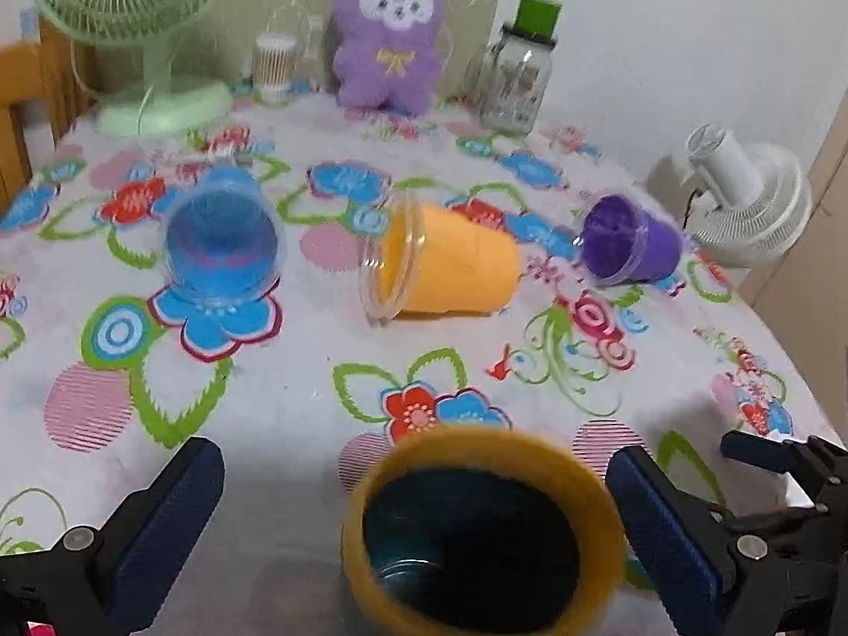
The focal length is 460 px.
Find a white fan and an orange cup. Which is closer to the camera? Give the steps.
White fan: pixel (750, 214), depth ≈ 66.5 cm
Orange cup: pixel (434, 262), depth ≈ 24.6 cm
Comparison: 24.6 < 66.5
Closer to the camera: orange cup
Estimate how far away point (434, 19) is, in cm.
49.4
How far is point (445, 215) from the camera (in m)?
0.258
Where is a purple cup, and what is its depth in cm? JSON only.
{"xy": [613, 255], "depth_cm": 36.9}
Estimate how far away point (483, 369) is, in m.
0.268
